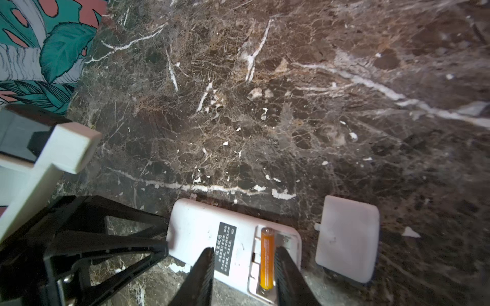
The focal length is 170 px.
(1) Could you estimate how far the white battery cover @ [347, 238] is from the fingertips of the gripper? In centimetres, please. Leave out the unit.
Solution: 8.0
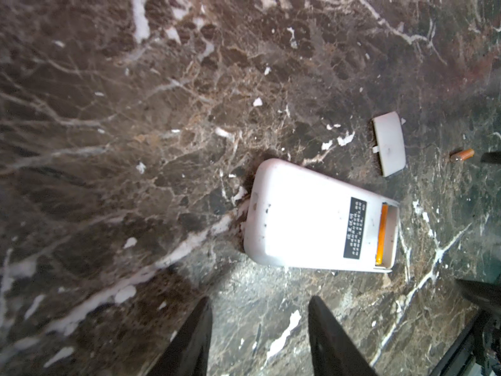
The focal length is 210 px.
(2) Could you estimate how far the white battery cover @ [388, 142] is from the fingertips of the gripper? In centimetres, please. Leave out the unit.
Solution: 16.9
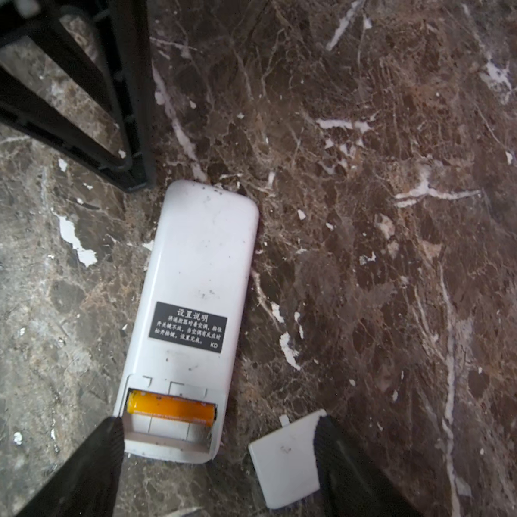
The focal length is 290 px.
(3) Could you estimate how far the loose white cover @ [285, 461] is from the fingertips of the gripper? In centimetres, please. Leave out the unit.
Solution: 8.8
